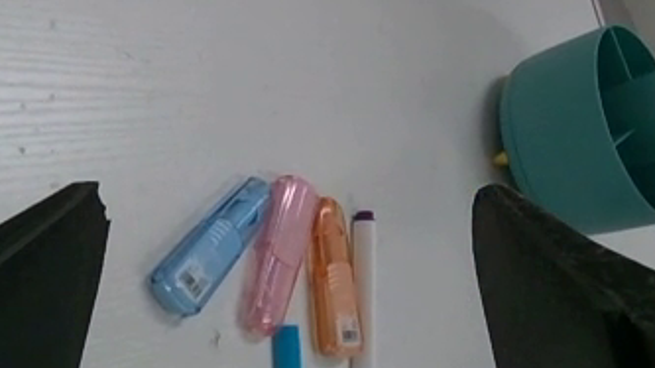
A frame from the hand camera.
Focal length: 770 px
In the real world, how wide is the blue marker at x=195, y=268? Looks like 2.5 cm.
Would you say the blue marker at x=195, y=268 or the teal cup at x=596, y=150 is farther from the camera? The more distant is the teal cup.
